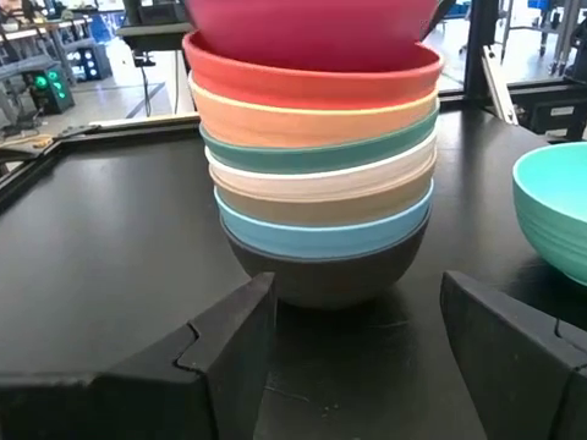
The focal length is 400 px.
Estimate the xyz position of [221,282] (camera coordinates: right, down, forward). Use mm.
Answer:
(-58, 52, 333)

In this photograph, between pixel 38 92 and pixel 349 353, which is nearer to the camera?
pixel 349 353

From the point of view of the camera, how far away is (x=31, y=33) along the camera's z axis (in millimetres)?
3949

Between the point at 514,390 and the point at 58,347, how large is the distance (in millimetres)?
306

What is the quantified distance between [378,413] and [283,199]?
0.131 meters

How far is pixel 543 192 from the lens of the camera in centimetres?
31.7

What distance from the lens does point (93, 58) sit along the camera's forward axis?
16.240ft

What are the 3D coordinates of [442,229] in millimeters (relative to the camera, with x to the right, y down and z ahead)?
(141, 9, 365)

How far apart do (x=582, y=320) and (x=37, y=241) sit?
0.493 meters

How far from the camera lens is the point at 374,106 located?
17.3cm

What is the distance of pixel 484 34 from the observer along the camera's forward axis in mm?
629

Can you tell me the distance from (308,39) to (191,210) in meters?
0.314

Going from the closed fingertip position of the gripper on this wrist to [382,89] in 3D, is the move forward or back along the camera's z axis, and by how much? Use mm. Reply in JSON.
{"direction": "forward", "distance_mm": 60}

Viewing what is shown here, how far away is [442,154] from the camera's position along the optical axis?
0.512 meters

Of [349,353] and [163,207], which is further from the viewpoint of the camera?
[163,207]

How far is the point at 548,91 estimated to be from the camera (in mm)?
680

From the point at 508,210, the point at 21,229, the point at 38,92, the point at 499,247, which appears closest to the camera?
the point at 499,247

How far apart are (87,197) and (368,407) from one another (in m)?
0.433

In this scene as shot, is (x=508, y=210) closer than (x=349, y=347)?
No

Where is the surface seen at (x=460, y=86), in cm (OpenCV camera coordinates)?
(31.3, -25.1, 71.9)

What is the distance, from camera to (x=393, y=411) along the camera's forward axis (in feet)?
0.710

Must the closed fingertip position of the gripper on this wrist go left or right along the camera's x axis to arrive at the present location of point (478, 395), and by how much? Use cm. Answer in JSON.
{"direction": "right", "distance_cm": 2.2}

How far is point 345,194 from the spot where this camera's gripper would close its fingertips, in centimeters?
9.2

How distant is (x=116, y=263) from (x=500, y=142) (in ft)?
1.632

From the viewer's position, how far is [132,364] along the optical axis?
6.2cm

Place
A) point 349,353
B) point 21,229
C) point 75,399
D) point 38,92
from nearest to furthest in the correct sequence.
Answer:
1. point 75,399
2. point 349,353
3. point 21,229
4. point 38,92

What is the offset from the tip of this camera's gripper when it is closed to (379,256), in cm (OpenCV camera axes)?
(2.9, 0.0, 10.9)
